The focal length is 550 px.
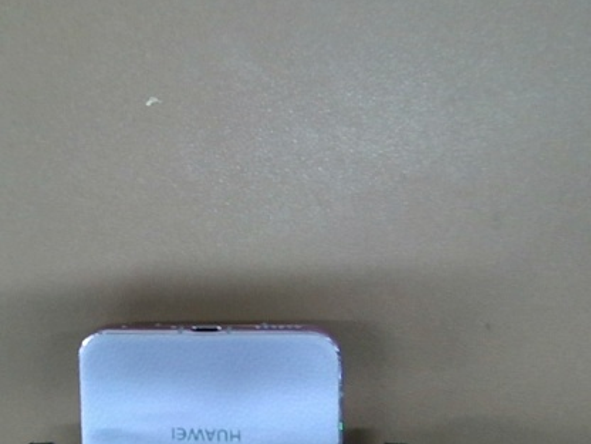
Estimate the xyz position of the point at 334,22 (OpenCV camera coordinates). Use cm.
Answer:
(1.1, -5.9, 16.7)

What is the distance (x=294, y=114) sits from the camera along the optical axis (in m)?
0.167

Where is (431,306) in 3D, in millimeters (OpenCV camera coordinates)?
(40, 26, 168)

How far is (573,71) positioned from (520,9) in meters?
0.024

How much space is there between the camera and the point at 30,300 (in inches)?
6.49

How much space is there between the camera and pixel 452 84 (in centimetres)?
16.8

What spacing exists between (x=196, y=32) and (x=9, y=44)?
0.190 ft

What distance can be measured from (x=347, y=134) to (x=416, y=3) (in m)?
0.043

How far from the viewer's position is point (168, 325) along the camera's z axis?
160 mm

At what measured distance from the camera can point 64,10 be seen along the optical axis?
165mm

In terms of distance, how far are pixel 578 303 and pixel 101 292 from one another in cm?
14.4

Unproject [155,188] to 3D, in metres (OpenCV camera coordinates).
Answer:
(-0.043, -0.010, 0.166)

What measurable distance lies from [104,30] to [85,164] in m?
0.041

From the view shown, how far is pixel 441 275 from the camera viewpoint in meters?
0.168

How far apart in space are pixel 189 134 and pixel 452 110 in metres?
0.078

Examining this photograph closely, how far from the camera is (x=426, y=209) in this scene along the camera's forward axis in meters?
0.168

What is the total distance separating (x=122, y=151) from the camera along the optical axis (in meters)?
0.165

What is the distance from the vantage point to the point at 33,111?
16.5cm
